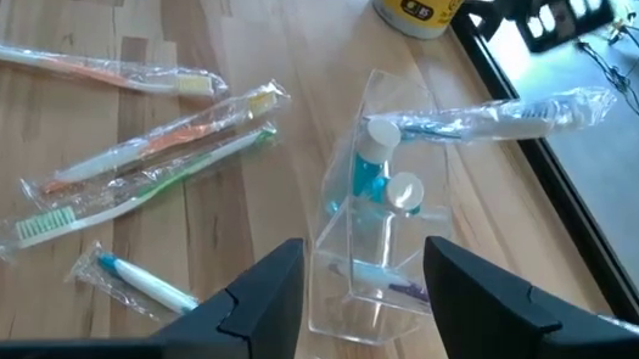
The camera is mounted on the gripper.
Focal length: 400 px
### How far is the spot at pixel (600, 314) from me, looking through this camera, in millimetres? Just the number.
340

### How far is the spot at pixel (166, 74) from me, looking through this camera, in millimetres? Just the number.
333

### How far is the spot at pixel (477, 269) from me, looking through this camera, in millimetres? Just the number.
81

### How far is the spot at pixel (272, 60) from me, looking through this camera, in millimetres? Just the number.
388

